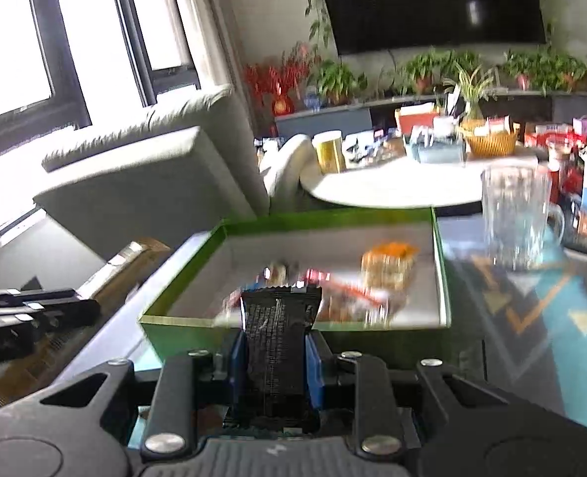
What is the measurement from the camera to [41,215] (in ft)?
3.731

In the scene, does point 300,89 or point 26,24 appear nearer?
point 26,24

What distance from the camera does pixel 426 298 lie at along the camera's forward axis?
1.146 feet

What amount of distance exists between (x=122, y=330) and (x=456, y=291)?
0.403 meters

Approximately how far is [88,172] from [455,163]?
3.167 ft

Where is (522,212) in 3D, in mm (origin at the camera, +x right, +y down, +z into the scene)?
(244, -29, 337)

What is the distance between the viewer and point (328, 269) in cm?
45.8

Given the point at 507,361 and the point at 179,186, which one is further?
the point at 179,186

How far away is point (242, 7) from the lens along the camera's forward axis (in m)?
2.360

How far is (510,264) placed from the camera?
1.210 ft

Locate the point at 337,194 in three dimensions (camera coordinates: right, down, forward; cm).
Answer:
(11.5, -11.4, 95.3)

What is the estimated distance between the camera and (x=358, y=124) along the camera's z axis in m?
2.436

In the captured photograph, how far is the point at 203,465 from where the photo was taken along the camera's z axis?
0.160ft

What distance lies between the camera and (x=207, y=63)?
88.74 inches

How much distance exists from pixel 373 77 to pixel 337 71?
0.307 metres

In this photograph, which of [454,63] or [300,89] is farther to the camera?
[300,89]

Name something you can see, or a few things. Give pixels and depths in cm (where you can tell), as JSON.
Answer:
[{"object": "clear glass mug", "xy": [515, 212]}, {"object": "black ridged snack bar", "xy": [278, 341], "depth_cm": 12.4}]

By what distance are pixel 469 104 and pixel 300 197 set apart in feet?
2.375
